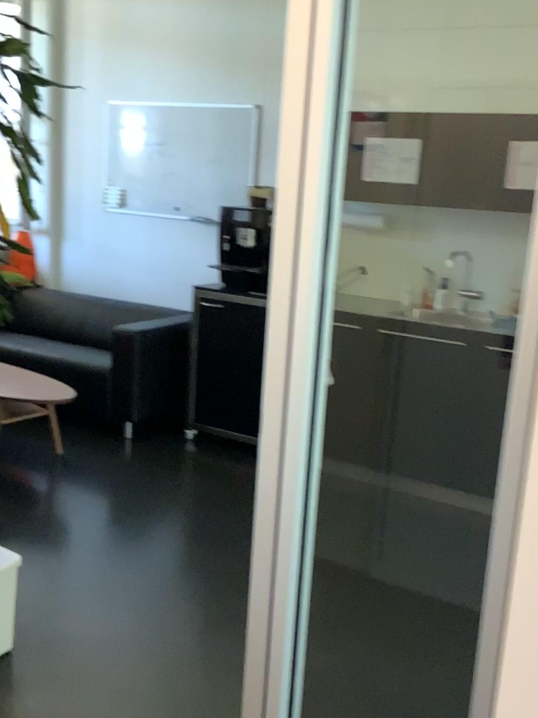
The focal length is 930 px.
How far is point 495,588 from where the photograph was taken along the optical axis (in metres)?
1.63

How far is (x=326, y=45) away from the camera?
1.67 meters

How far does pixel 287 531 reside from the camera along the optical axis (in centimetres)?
187

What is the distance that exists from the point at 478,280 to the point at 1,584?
303 cm

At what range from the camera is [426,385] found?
4.54 meters

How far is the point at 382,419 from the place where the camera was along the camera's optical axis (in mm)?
4640

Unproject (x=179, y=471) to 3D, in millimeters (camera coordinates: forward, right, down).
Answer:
(4770, -464, 581)

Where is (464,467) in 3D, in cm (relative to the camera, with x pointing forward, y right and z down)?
(451, 95, 53)

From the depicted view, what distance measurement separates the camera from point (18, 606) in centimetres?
325

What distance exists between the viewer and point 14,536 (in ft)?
12.7

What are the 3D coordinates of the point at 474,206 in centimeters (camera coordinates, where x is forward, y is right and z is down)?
(465, 102, -76)

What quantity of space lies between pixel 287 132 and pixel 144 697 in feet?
5.84

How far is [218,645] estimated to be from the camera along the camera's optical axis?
9.96 ft

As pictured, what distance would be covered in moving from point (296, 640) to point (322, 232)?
2.89 ft

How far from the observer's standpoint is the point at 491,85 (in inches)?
188
